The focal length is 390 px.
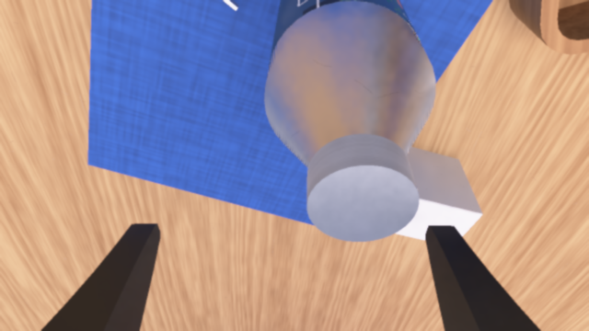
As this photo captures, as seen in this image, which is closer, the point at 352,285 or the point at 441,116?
the point at 441,116

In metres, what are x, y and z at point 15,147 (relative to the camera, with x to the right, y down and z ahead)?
(-0.230, -0.015, 0.323)

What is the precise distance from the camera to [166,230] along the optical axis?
1.269 feet

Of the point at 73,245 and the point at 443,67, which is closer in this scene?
the point at 443,67

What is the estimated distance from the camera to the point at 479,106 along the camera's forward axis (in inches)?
11.13

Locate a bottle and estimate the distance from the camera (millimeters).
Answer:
(348, 107), 114 millimeters

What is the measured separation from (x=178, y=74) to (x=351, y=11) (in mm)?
174

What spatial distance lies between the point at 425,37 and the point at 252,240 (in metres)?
0.25

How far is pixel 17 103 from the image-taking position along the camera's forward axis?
29.4 cm

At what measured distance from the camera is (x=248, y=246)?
1.312 ft

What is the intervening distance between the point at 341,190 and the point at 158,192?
11.19 inches

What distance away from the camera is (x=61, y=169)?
1.108 ft

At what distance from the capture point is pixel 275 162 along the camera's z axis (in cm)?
32.3

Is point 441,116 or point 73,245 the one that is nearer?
point 441,116

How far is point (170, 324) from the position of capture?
513mm

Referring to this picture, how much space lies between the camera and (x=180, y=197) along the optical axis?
1.165 ft

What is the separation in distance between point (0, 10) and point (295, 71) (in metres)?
0.23

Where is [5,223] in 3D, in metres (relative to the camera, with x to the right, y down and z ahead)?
(-0.286, 0.058, 0.389)
